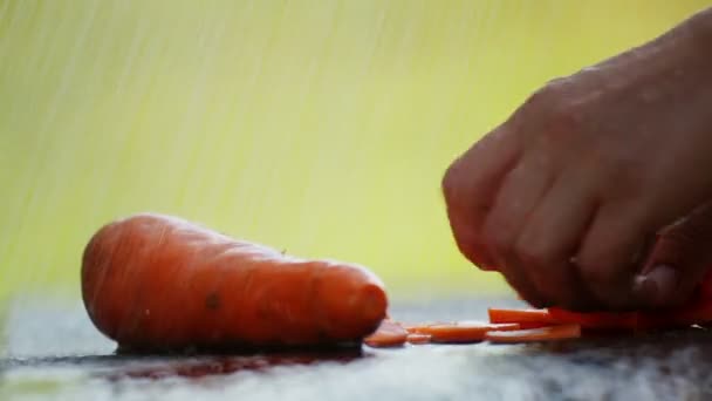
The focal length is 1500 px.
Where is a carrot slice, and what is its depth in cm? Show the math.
Location: (464, 331)
Opposite edges: (420, 333), (519, 327)
Size in the image = √((519 - 420)² + (333 - 327)²) = 99 px
True size ≈ 3.4 cm
Distance = focal length · true size / size in the image = 1500 · 3.4 / 99 = 51.5 cm
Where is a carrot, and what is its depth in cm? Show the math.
Location: (219, 291)
Opposite edges: (81, 272), (385, 310)
Size in the image = √((385 - 81)² + (310 - 272)²) = 306 px
True size ≈ 11.1 cm
Distance = focal length · true size / size in the image = 1500 · 11.1 / 306 = 54.4 cm
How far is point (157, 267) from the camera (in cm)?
56.9
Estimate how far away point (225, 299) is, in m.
0.532
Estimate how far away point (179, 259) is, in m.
0.564
